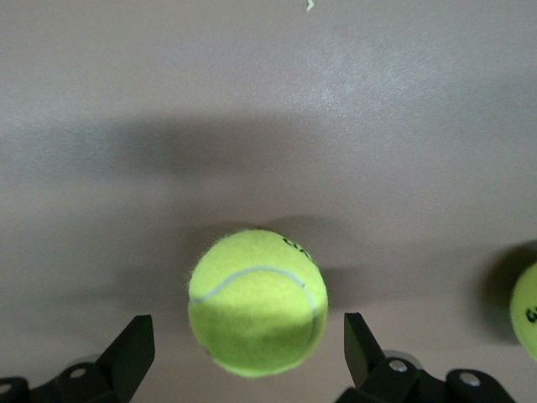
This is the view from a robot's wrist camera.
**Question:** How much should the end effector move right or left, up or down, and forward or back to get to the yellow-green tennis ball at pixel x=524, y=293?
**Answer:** Right by 139 millimetres, up by 14 millimetres and back by 1 millimetre

